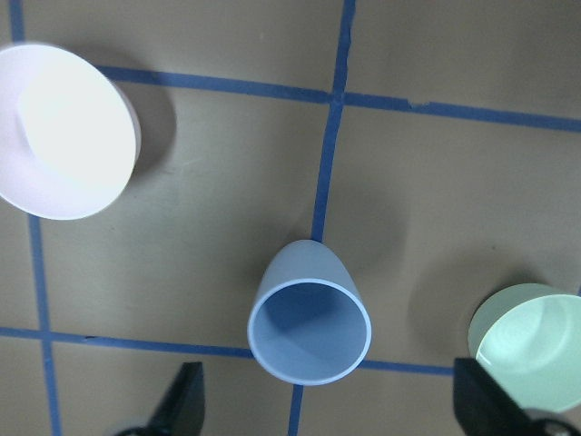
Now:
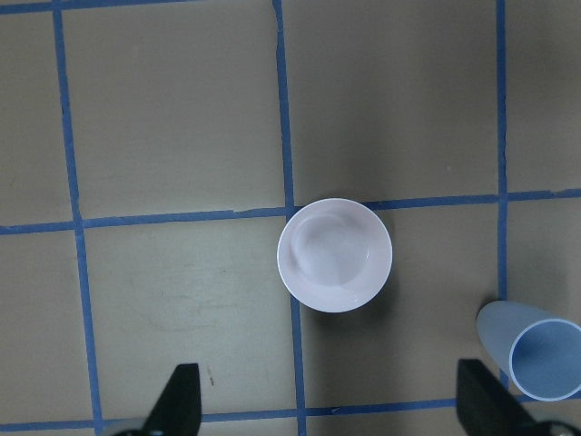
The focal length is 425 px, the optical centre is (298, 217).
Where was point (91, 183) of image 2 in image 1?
out of view
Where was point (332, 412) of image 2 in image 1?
[82, 340]
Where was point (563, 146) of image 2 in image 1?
[438, 35]
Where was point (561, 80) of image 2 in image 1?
out of view
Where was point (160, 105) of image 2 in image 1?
out of view
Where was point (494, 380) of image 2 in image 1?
on the gripper
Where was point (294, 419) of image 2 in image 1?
[36, 342]
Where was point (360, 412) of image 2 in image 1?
[118, 345]
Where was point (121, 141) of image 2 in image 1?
out of view
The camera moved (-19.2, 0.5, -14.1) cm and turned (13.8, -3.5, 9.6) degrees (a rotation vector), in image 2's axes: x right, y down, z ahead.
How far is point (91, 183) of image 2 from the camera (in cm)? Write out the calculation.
In image 1: out of view, so can't triangulate
Depth by eye: about 47.9 cm
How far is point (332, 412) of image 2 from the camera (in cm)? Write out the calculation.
In image 1: (82, 340)
Lens distortion: small
Without the rotation = (82, 340) rotated by (-13.8, 3.5, -9.6) degrees = (125, 493)
Parallax in x = 125 - 332 = -207 px
Pixels from centre = 125 - 298 = -173 px
Depth = (focal length * move right - pixels from centre * move ahead) / parallax = (425 * (-19.2) - (-173) * (-14.1)) / (-207) = (-8160 - 2439.3) / (-207) = -10599.3 / (-207) = 51.2 cm
